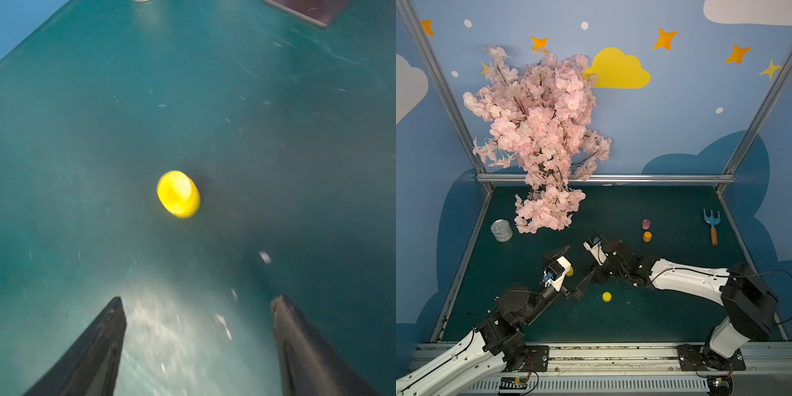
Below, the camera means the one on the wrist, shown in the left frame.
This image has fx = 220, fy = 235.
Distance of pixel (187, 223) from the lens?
roughly 21.3 centimeters
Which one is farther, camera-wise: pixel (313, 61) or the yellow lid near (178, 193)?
pixel (313, 61)
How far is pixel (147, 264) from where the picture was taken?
roughly 20.9 centimeters
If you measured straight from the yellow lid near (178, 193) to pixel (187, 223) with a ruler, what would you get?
roughly 3.8 centimeters
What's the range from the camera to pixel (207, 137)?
roughly 23.4 centimeters
